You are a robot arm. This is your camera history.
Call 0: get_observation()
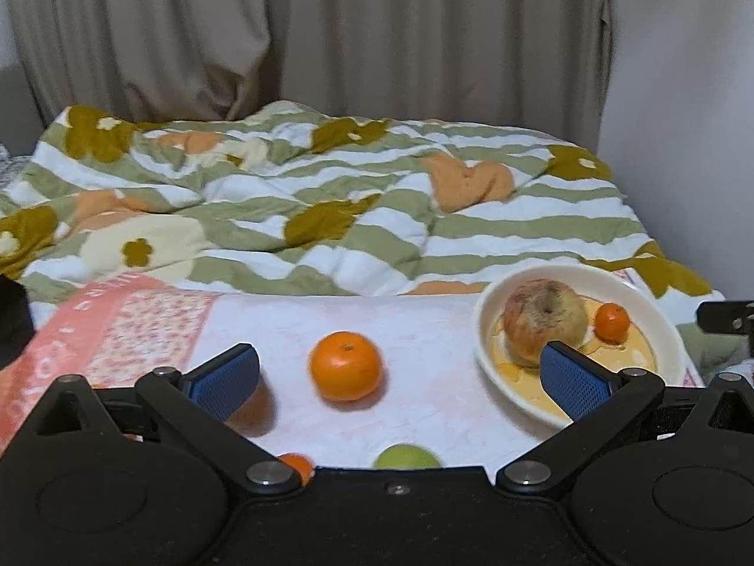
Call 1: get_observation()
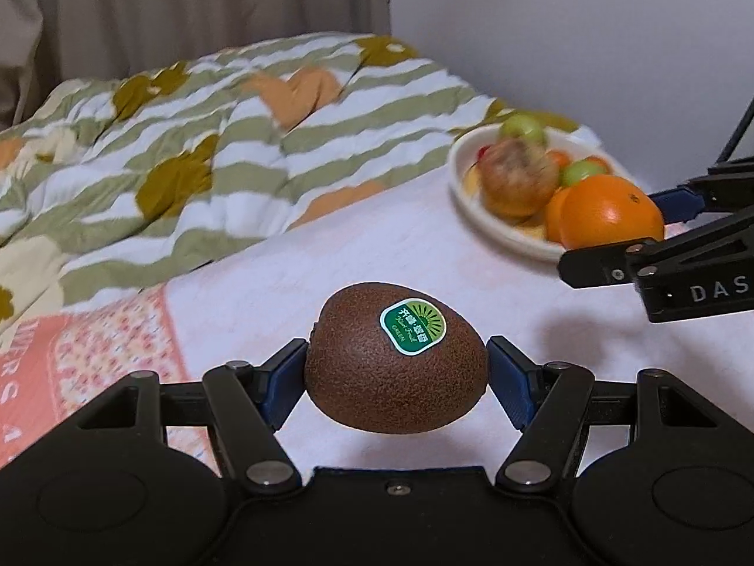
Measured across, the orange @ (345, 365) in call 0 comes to 2.3 inches.
